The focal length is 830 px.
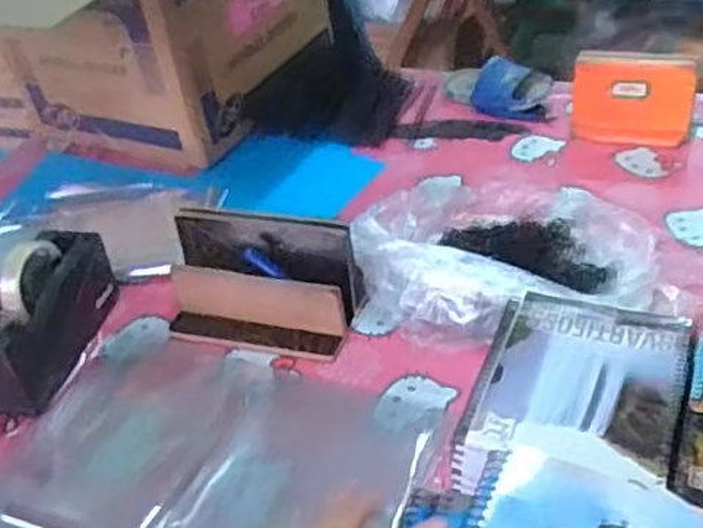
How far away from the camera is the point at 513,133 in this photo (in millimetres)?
1251

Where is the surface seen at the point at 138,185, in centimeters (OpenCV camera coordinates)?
(-31.5, -11.7, 123.4)

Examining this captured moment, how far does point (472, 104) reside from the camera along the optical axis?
1.304m

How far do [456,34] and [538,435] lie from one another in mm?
2309

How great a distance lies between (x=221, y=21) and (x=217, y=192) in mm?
250

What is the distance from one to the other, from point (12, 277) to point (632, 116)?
2.811 feet

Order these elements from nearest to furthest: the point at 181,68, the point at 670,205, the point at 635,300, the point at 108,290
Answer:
the point at 635,300 < the point at 108,290 < the point at 670,205 < the point at 181,68

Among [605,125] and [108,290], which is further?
[605,125]

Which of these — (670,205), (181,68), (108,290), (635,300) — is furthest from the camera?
(181,68)

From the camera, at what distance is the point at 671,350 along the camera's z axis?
70.3 cm

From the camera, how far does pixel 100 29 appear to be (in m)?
1.190

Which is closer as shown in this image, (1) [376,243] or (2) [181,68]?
(1) [376,243]

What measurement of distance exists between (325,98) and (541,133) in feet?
1.255

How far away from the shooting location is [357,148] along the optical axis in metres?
1.263

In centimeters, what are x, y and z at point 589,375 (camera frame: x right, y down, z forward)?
(19.8, 9.2, 69.3)

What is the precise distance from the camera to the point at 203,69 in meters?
1.198

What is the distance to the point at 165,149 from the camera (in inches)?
49.37

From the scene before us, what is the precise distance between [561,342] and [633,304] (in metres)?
0.165

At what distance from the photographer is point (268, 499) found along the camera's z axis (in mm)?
739

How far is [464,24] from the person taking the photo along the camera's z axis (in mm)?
2750

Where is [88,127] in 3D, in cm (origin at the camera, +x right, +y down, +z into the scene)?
(-41.6, -21.5, 132.2)

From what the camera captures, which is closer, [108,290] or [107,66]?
[108,290]

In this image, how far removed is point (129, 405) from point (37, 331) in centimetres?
12.5
